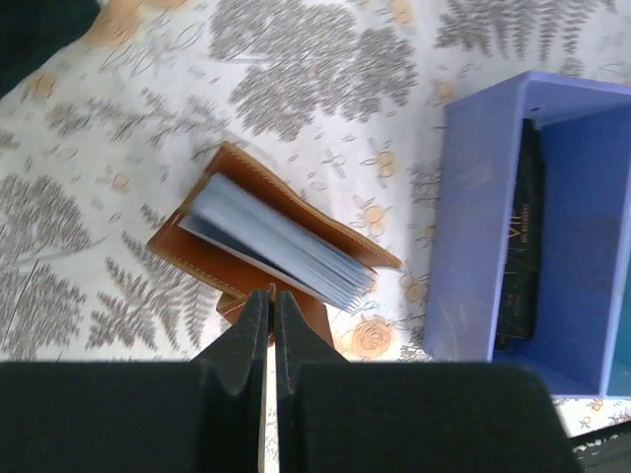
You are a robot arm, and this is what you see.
**Under 40 cm from the camera, the spot at pixel <287, 226>? True or false?**
true

**Estimate the distance between the camera and the spot at pixel <210, 127>. [centimetres] Reply in plain English.**
Along the camera's viewing axis, the spot at pixel <210, 127> is 24.6 cm out.

**what is the distance from camera to the spot at pixel <451, 256> minus the distance to the spot at pixel <67, 181>
[centimetres] Reply in plain English.**
The spot at pixel <451, 256> is more remote from the camera than the spot at pixel <67, 181> by 4.2 cm.

**What's the distance to the spot at pixel <87, 27> from the camera position? [centimetres] Reply in plain English.**
In this image, the depth of the spot at pixel <87, 27> is roughly 17.3 cm.

**In the actual world, the spot at pixel <210, 127> is how far from the spot at pixel <87, 27>? [centimetres] Reply in plain English.**
The spot at pixel <210, 127> and the spot at pixel <87, 27> sit about 8.5 cm from each other.

**Is the spot at pixel <206, 67> less than 15 cm away from where the picture was taken? True or false?**
false

